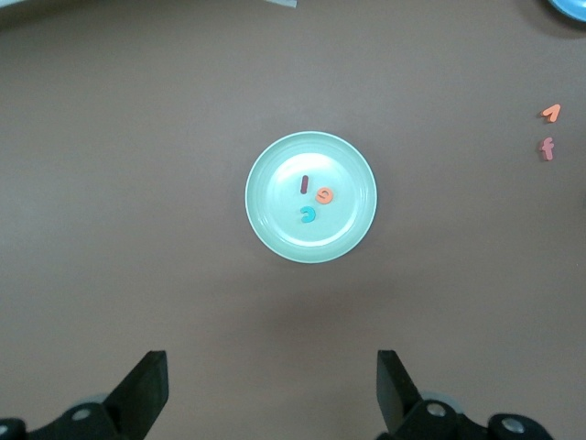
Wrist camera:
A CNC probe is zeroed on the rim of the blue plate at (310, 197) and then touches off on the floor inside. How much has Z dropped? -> 0.7 inches
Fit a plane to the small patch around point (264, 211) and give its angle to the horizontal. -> 26°
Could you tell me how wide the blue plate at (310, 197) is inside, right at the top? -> 7.3 inches
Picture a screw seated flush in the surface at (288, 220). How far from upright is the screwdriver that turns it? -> 1°
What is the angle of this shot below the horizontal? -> 84°
